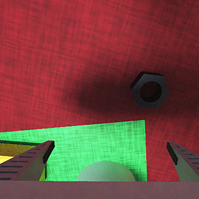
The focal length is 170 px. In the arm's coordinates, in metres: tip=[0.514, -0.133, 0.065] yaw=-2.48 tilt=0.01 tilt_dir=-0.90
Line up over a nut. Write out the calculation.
Nut: at (157, 96)
Going straight down, the gripper lands at: (111, 107)
Offset right in the picture ≈ 0.053 m
Offset up in the picture ≈ 0.019 m
Picture right, in the arm's axes = (cos(yaw), sin(yaw)) = (cos(-2.48), sin(-2.48)) = (-0.789, -0.614)
Picture up, in the arm's axes = (-sin(yaw), cos(yaw)) = (0.614, -0.789)
Move = offset right × picture right + offset up × picture up = 0.053 × (-0.789, -0.614) + 0.019 × (0.614, -0.789) = (-0.030, -0.048) m
Target = tip + move = (0.514, -0.133) + (-0.030, -0.048) = (0.484, -0.181) m
Length of the move = √((-0.030)² + (-0.048)²) = 0.057 m
Lined up already (within 0.02 m)? 0.057 ≥ 0.02, so no
